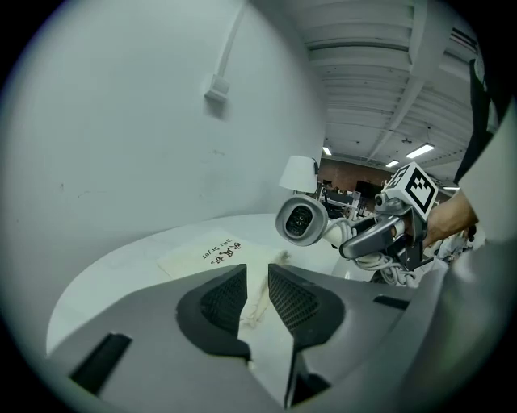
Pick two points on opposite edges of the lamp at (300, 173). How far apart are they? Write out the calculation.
Actual span ≈ 16.0 cm
Endpoints: (284, 170), (316, 177)
Apparent span = sqrt((316 - 284)^2 + (177 - 170)^2) = 33 px
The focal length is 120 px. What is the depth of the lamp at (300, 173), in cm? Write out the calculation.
Distance = focal length * actual span / apparent span = 120 * 16.0 / 33 = 58.2 cm
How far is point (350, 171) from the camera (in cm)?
420.3
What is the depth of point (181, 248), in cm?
27.9
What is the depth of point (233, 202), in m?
0.648
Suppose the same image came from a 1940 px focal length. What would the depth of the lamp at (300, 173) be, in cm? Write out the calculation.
Distance = focal length * actual span / apparent span = 1940 * 16.0 / 33 = 940.6 cm
